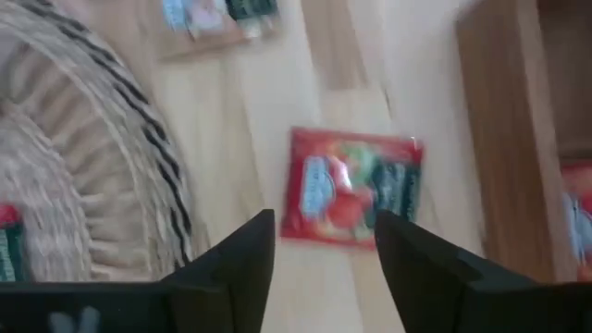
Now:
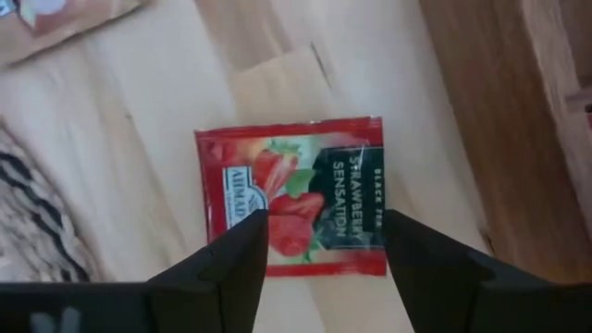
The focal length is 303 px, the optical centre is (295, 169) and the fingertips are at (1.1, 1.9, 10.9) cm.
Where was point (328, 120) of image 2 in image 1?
[387, 137]
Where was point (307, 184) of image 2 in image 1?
[364, 178]
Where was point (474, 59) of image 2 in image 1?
[493, 111]
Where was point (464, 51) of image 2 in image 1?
[487, 104]
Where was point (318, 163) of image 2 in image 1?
[374, 165]
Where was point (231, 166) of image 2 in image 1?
[313, 156]
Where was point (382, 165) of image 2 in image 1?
[420, 174]
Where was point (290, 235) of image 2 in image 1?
[345, 214]
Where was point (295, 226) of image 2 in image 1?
[350, 208]
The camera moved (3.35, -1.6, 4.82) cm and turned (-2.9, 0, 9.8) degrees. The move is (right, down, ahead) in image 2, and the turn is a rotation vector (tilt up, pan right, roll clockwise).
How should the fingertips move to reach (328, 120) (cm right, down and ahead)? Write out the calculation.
Same point in image 1: (387, 137)
Lens distortion: small
Without the rotation = (387, 137) rotated by (2.9, 0, -9.8) degrees = (380, 106)
Parallax in x = 380 − 328 = 52 px
Pixels from centre = 380 − 295 = 85 px
Depth = (focal length × move right − pixels from centre × move ahead) ÷ parallax = (303 × 3.35 − 85 × 4.82) ÷ 52 = (1015.05 − 409.7) ÷ 52 = 605.35 ÷ 52 = 11.6 cm
Right of the camera = (x − centre x) × depth ÷ focal length = (328 − 295) × 11.6 ÷ 303 = 1.3 cm
Down from the camera = (y − centre y) × depth ÷ focal length = (120 − 169) × 11.6 ÷ 303 = -1.9 cm
Offset = (right, down, depth) − fingertips = (1.3, -1.9, 11.6) − (1.1, 1.9, 10.9) = (0.2, -3.8, 0.7) cm
Between the fingers? no
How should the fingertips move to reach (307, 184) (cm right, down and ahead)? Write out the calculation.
Same point in image 1: (364, 178)
Lens distortion: small
Without the rotation = (364, 178) rotated by (2.9, 0, -9.8) degrees = (363, 151)
Parallax in x = 363 − 307 = 56 px
Pixels from centre = 363 − 295 = 68 px
Depth = (focal length × move right − pixels from centre × move ahead) ÷ parallax = (303 × 3.35 − 68 × 4.82) ÷ 56 = (1015.05 − 327.76) ÷ 56 = 687.29 ÷ 56 = 12.3 cm
Right of the camera = (x − centre x) × depth ÷ focal length = (307 − 295) × 12.3 ÷ 303 = 0.5 cm
Down from the camera = (y − centre y) × depth ÷ focal length = (184 − 169) × 12.3 ÷ 303 = 0.6 cm
Offset = (right, down, depth) − fingertips = (0.5, 0.6, 12.3) − (1.1, 1.9, 10.9) = (-0.6, -1.3, 1.4) cm
Between the fingers? no
